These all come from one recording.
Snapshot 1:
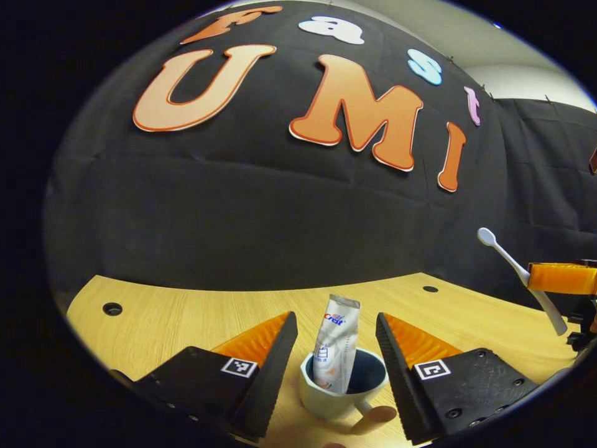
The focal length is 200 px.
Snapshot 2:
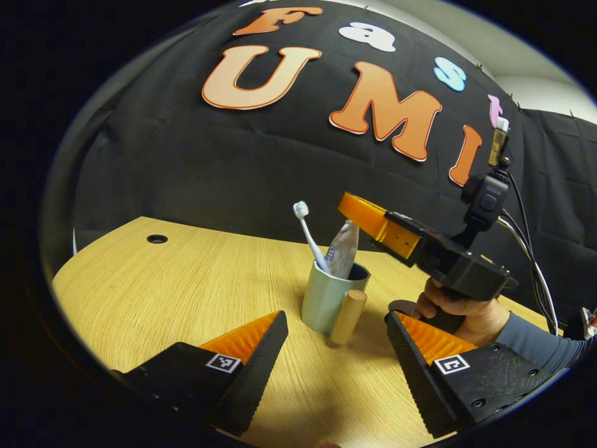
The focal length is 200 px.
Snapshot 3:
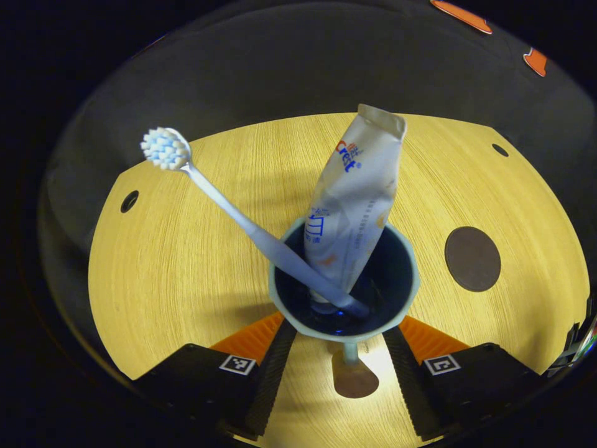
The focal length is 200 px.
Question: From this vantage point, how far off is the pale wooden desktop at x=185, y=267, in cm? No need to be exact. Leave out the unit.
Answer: 23

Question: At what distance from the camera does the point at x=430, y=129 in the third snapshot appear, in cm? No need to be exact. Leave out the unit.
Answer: 33

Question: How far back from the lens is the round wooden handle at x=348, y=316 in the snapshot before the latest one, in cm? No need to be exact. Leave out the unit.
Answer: 19

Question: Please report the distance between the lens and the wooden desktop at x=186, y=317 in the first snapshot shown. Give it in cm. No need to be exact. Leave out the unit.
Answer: 30

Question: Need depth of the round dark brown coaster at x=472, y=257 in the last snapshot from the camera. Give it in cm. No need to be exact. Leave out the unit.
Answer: 18

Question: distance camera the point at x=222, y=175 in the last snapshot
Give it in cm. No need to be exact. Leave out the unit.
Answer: 30

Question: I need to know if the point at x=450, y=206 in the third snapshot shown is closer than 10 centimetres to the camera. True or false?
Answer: false

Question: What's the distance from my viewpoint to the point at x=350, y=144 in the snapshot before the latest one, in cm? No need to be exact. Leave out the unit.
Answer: 53

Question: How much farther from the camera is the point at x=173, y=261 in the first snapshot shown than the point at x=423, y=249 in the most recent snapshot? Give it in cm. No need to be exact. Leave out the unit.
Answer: 18

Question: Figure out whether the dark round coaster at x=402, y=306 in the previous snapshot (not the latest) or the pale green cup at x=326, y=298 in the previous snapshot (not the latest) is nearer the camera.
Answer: pale green cup

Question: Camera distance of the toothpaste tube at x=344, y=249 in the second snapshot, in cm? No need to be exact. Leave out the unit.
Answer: 25

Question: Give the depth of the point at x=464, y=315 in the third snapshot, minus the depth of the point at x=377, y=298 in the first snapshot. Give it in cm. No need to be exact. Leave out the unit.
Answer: -29

